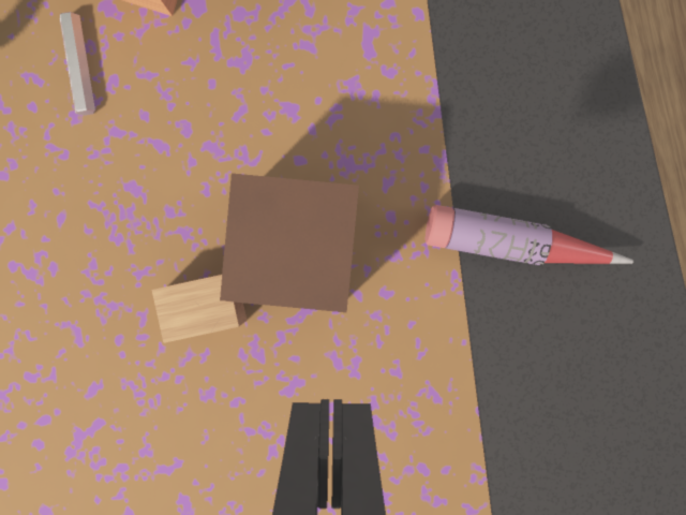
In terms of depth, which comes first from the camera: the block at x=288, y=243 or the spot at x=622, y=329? The block at x=288, y=243
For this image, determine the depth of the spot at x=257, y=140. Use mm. 255 mm
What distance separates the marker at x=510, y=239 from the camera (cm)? 23.7 cm
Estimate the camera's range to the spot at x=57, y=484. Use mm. 257 mm
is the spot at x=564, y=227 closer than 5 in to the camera Nope
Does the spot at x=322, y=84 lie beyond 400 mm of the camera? Nope
